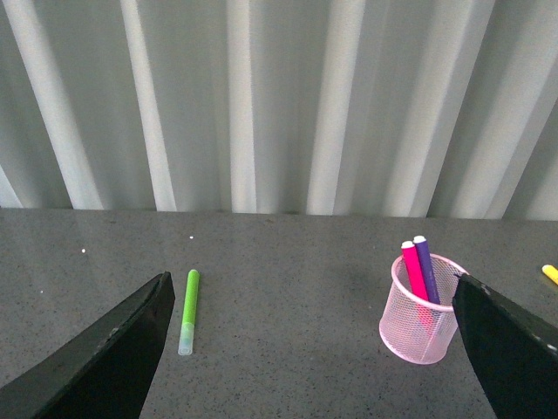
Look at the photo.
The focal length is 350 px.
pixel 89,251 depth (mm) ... 549
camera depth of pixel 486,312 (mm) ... 85
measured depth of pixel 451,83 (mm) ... 538
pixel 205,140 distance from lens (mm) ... 627
